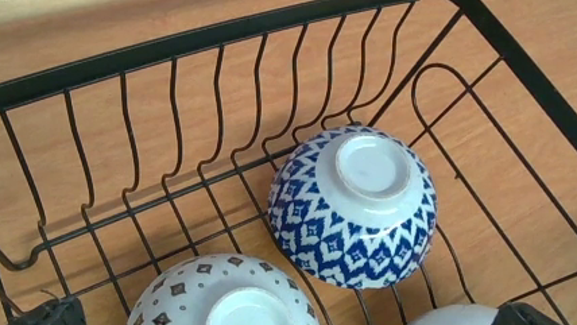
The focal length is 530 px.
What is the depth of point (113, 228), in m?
0.354
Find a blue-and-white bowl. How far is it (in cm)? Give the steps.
Location: (351, 196)
Edges: (279, 169), (429, 244)
Apparent size = sqrt((429 - 279)^2 + (244 - 169)^2) = 168 px
Real size: about 10.8 cm
Depth = focal length * real size / apparent size = 530 * 10.8 / 168 = 34.1 cm
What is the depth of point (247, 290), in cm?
27.4
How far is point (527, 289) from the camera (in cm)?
41.5
